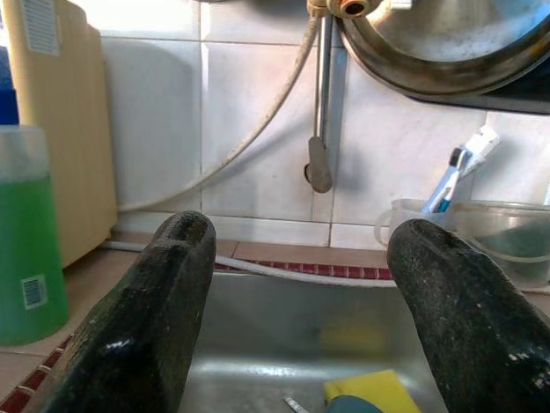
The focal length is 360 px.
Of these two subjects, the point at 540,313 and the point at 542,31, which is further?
the point at 542,31

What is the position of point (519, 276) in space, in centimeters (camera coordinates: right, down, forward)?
(28.4, 8.1, 40.3)

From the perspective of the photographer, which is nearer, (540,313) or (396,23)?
(540,313)

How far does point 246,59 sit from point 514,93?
343 millimetres

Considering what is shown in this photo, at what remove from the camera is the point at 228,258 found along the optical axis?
46.1 centimetres

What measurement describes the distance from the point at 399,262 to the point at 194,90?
0.453 m

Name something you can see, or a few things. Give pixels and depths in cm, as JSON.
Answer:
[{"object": "sponge", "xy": [370, 388], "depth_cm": 43.7}]

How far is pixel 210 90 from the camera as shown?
0.487 meters

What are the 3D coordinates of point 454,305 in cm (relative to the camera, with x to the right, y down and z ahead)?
(3.7, 2.0, 7.2)

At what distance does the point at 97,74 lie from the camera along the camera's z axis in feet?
1.440

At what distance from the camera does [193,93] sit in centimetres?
48.9

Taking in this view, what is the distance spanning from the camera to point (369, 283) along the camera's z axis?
1.445ft

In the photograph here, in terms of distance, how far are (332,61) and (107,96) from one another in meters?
0.315

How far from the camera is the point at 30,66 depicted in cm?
31.9

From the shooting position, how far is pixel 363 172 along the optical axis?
0.502m

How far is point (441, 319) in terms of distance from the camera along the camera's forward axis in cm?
7.6

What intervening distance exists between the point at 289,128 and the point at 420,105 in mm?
180
